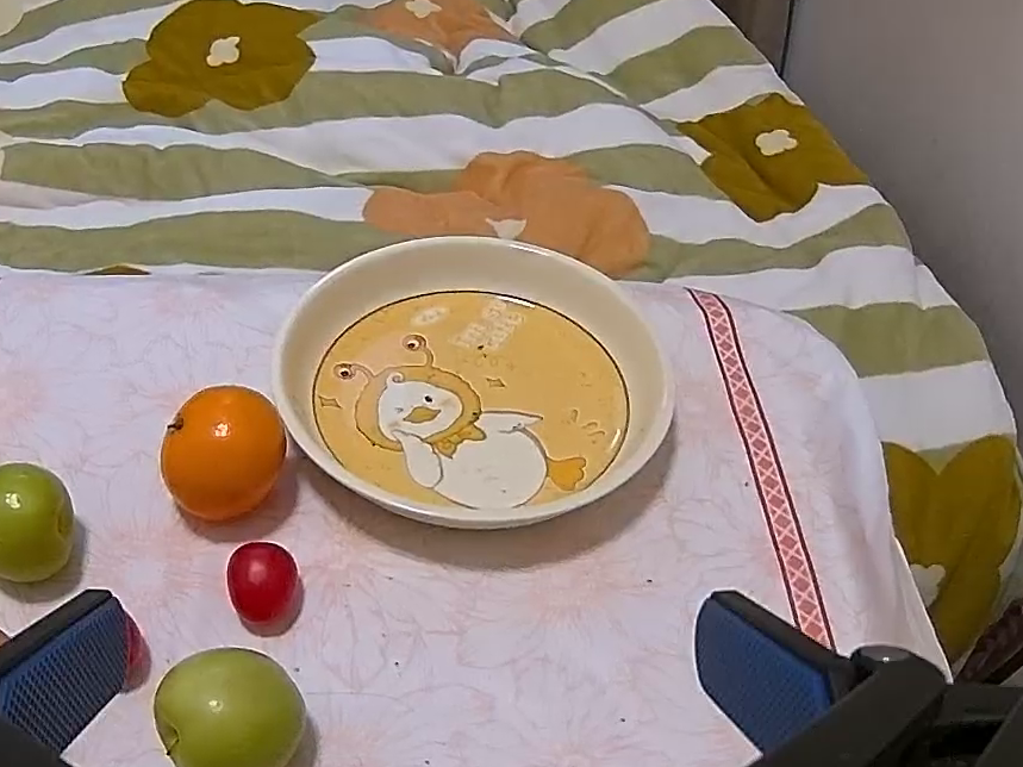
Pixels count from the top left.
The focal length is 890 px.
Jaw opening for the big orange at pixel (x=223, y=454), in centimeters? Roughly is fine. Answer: 6 cm
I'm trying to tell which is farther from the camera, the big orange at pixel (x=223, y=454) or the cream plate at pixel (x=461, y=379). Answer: the cream plate
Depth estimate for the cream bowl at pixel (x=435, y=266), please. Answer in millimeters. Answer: 508 mm
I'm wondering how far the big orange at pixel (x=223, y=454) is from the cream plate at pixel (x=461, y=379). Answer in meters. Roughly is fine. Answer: 0.14 m
